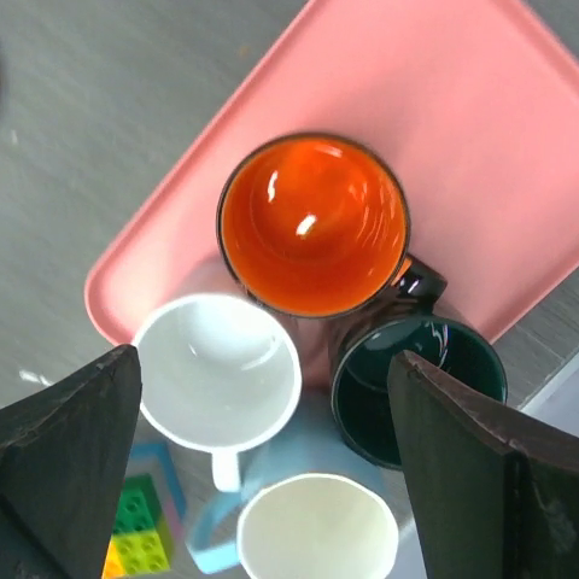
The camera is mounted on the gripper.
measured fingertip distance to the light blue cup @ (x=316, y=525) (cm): 17.6
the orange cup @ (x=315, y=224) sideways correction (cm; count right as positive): 2.9
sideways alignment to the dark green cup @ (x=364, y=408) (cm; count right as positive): 5.8
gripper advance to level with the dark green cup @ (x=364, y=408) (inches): 2.6
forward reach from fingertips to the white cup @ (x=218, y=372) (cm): 10.0
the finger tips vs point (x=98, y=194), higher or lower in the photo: lower
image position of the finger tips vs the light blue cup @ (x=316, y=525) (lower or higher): higher
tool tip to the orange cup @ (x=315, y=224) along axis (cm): 15.7
